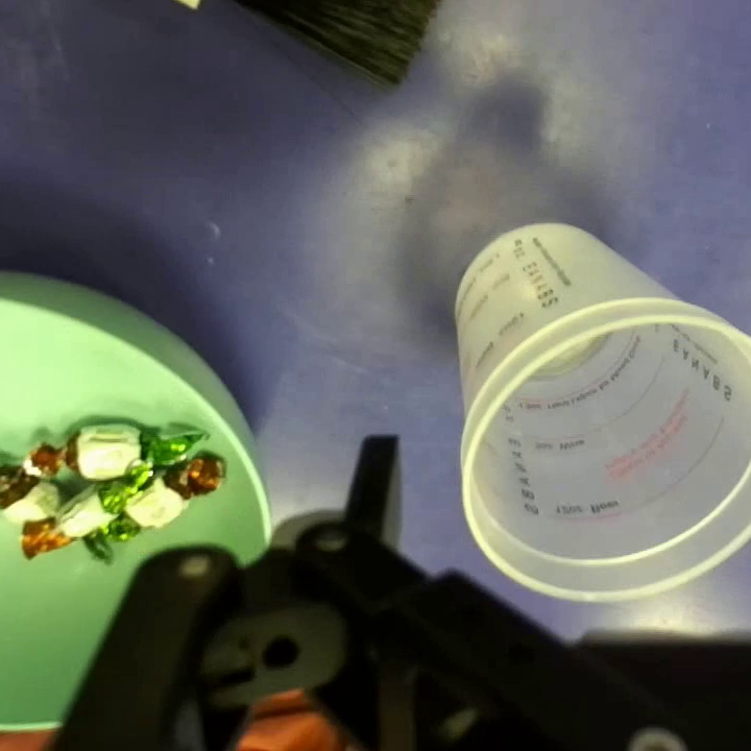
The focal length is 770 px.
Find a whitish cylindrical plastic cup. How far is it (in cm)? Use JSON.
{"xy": [628, 450], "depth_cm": 23.8}
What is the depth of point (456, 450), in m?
0.33
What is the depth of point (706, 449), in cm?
21.5
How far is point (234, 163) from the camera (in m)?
0.25
